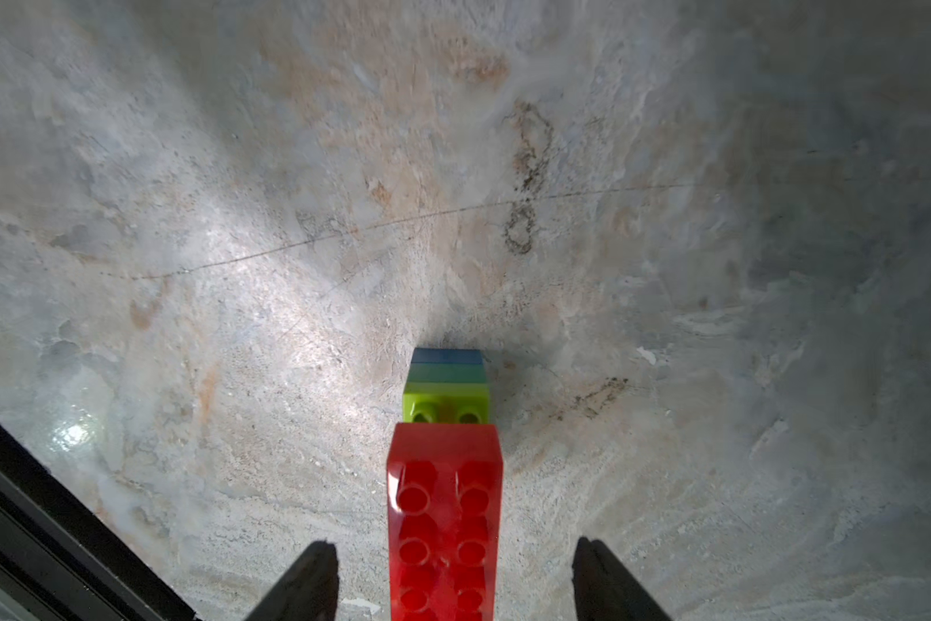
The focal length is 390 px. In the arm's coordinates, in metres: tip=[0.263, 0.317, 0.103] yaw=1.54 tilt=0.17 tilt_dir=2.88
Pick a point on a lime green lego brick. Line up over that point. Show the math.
Lime green lego brick: at (436, 401)
Where the gripper would land: (444, 496)
Gap right in the image ≈ -0.001 m
Gap up in the image ≈ 0.012 m
Image right, in the arm's axes = (cos(yaw), sin(yaw)) = (cos(1.54), sin(1.54)) = (0.031, 1.000)
Image up, in the arm's axes = (-sin(yaw), cos(yaw)) = (-1.000, 0.031)
Move = gap right × image right + gap up × image up = -0.001 × (0.031, 1.000) + 0.012 × (-1.000, 0.031) = (-0.012, -0.001) m
Goal = tip + move = (0.263, 0.317) + (-0.012, -0.001) = (0.251, 0.316) m
Distance to move = √((-0.012)² + (-0.001)²) = 0.012 m
Lined up before moving (within 0.02 m)? 0.012 < 0.02, so yes
